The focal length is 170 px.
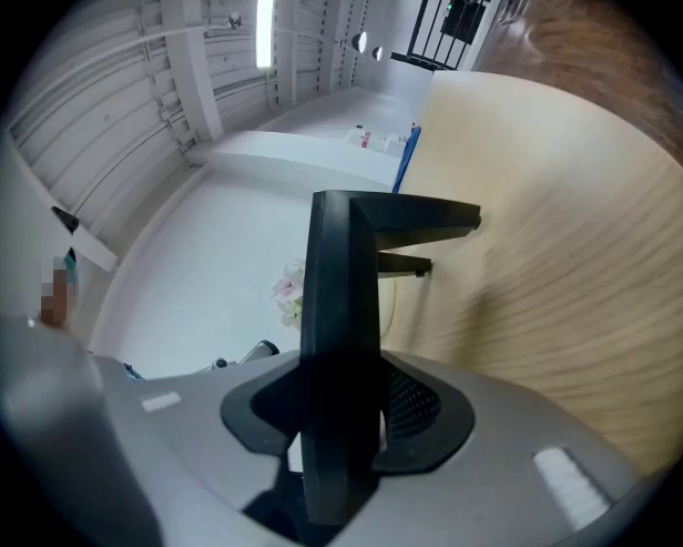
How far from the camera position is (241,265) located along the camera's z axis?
106.3 cm

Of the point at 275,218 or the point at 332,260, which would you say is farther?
the point at 275,218

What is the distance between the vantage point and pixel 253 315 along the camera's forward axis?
0.961 meters

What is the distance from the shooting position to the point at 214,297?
966 millimetres

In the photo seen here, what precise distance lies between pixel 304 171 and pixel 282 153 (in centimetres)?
27.1

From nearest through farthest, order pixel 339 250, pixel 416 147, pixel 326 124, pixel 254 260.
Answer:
1. pixel 339 250
2. pixel 416 147
3. pixel 254 260
4. pixel 326 124

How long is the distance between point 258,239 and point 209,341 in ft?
2.534

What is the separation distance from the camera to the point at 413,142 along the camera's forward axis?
15.68 inches

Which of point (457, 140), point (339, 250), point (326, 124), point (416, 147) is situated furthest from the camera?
point (326, 124)

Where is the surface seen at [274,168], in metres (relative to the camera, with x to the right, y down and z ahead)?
(-0.574, -0.881, 1.214)

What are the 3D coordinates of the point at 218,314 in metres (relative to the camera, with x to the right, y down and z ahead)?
(-0.791, 0.268, 0.937)

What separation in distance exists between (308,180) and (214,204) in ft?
2.914

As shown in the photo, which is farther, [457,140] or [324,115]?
[324,115]

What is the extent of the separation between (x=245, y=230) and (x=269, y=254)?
1.041 ft

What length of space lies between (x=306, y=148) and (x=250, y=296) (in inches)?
50.24

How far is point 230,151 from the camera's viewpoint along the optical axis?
117.7 centimetres

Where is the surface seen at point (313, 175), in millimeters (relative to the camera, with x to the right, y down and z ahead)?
(-231, -773, 1202)

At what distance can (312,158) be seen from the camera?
3.767 ft

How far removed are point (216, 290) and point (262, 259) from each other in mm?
379

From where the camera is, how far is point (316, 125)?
1.976 metres

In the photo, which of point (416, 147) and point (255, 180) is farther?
point (255, 180)

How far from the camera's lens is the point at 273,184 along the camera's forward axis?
1.359 meters

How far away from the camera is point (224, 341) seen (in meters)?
0.890
